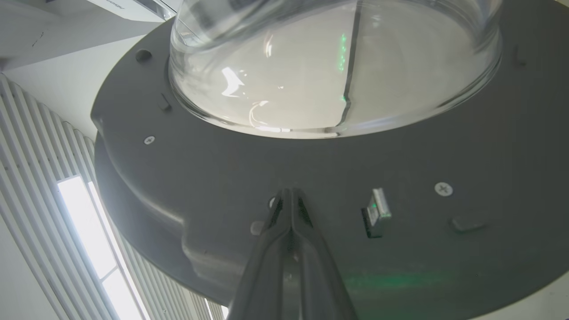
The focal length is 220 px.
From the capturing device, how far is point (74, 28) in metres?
1.788

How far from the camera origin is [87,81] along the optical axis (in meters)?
1.840

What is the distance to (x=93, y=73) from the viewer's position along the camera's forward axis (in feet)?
5.912

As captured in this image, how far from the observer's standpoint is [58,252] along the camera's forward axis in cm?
183.4

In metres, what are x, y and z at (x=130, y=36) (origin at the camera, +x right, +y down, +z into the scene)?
(-1.180, -0.955, 1.661)

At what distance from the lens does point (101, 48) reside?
1.679 metres

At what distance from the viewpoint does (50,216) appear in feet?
5.950

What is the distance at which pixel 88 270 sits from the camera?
79.42 inches

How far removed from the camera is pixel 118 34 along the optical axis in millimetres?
1683

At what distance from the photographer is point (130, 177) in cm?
12.9
